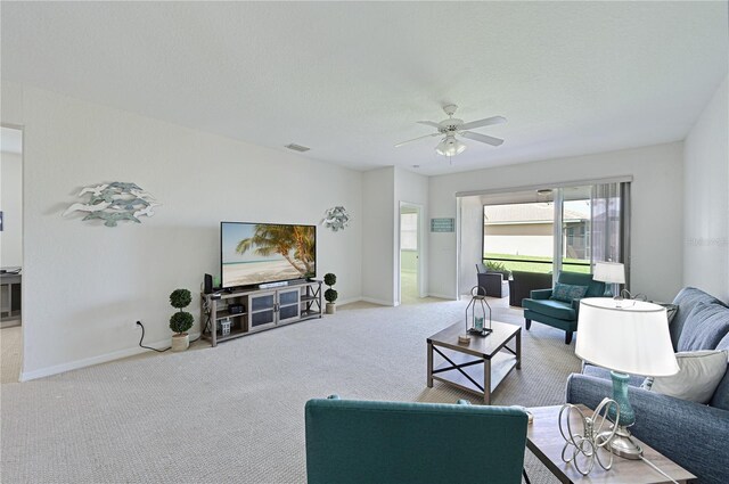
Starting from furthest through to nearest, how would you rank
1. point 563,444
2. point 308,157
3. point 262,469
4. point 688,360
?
point 308,157, point 262,469, point 688,360, point 563,444

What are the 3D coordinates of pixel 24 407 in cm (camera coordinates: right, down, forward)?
(-259, 126, 227)

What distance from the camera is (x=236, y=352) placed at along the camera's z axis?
133 inches

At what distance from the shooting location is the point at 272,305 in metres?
4.20

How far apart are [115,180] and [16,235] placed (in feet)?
11.3

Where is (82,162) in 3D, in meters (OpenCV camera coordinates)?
(-2.84, -0.80, 3.00)

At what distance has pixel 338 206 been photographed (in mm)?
5652

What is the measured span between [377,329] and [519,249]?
5432mm

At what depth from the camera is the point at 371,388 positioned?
8.52 ft

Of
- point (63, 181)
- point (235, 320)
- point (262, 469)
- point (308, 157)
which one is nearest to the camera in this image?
point (262, 469)

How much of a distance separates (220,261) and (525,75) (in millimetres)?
3864

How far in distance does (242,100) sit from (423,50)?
1822 millimetres

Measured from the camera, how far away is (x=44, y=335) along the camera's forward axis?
2.81m

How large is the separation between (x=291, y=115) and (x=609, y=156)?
4.78 metres

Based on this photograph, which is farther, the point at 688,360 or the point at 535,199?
the point at 535,199

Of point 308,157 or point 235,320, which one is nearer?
point 235,320

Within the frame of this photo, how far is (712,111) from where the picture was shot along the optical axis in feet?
9.01

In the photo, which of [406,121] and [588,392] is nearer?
[588,392]

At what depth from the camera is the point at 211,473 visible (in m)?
1.68

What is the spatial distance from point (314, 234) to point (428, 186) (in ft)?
9.84

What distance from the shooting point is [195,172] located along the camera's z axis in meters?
3.82

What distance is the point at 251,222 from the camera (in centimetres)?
429

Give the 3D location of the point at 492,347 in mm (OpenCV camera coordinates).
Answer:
(1051, 869, 2447)
